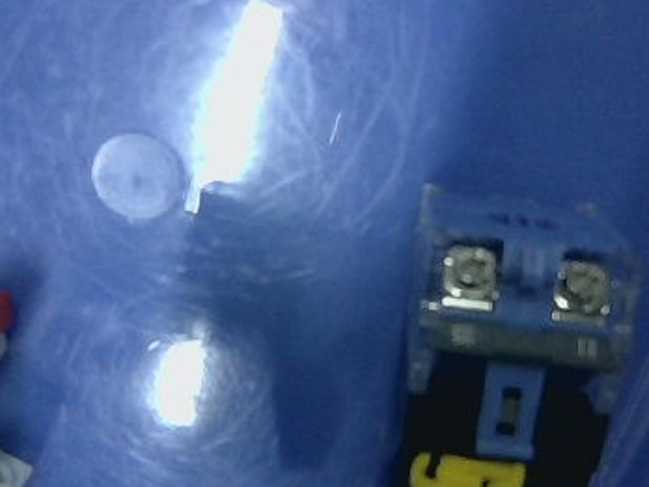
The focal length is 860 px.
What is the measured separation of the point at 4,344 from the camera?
0.538ft

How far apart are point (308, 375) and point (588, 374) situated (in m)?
0.057

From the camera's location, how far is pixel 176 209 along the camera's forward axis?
0.155 m

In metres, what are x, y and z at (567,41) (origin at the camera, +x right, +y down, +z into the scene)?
(0.040, -0.033, 0.140)

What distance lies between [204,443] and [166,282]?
34mm

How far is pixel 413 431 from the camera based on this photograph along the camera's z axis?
0.129 meters

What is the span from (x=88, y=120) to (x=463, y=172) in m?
0.066

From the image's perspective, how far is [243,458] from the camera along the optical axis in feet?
0.562

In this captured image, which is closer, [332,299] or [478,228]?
[478,228]

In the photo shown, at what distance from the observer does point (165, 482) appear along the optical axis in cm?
17.5

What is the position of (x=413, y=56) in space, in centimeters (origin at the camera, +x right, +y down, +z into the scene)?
(1.5, -3.1, 14.3)

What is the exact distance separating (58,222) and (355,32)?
0.063m

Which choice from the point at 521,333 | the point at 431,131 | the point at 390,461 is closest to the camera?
the point at 521,333

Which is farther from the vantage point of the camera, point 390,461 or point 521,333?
point 390,461

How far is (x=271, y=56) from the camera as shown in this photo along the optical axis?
145 millimetres

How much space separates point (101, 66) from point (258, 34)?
0.027 m

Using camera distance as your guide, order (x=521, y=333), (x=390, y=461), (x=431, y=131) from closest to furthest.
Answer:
(x=521, y=333)
(x=431, y=131)
(x=390, y=461)

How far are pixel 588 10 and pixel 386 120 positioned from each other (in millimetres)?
38

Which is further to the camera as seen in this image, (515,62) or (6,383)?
(6,383)

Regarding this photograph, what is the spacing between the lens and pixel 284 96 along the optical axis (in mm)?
147

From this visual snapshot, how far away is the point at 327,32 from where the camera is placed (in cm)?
14.3

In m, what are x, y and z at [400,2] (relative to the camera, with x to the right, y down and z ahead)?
(0.012, -0.040, 0.141)

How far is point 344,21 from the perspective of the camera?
0.468 ft
